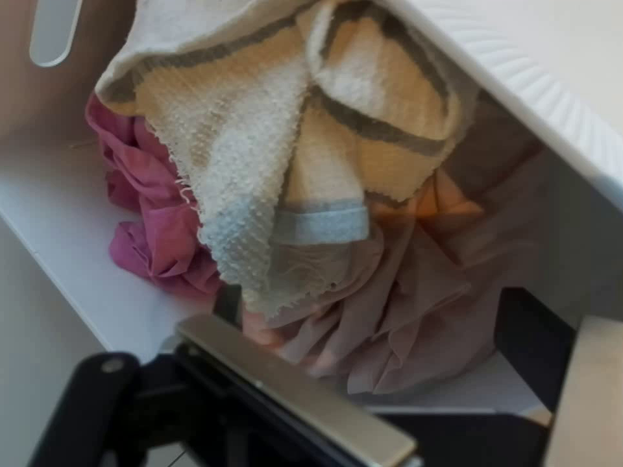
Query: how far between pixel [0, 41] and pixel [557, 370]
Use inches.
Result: 14.1 inches
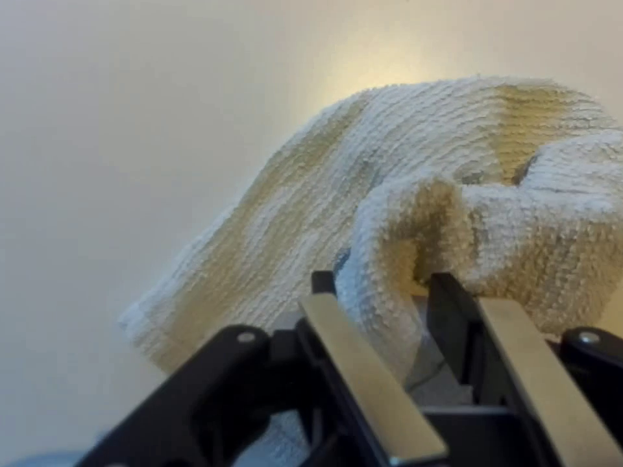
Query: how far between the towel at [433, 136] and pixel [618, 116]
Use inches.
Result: 4.7 inches
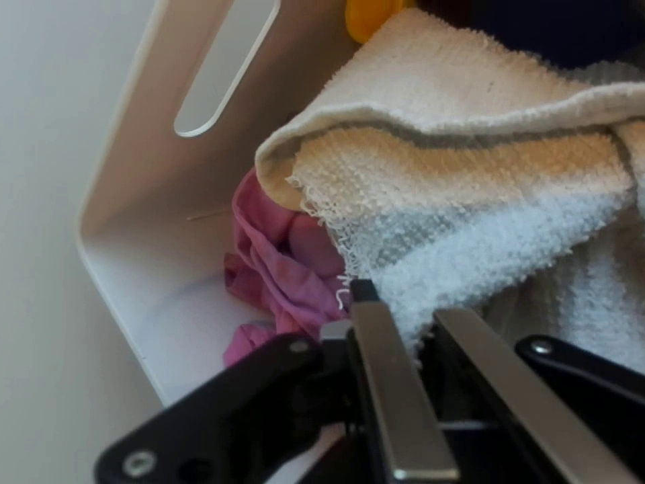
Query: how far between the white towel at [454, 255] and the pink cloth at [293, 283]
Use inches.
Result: 4.5 inches
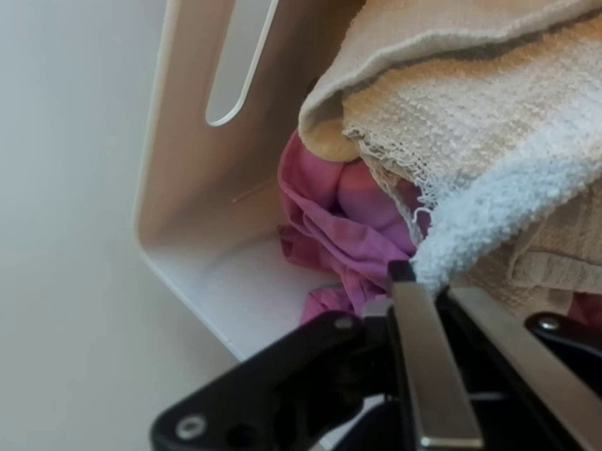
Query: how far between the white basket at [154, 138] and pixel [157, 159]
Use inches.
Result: 0.7 inches
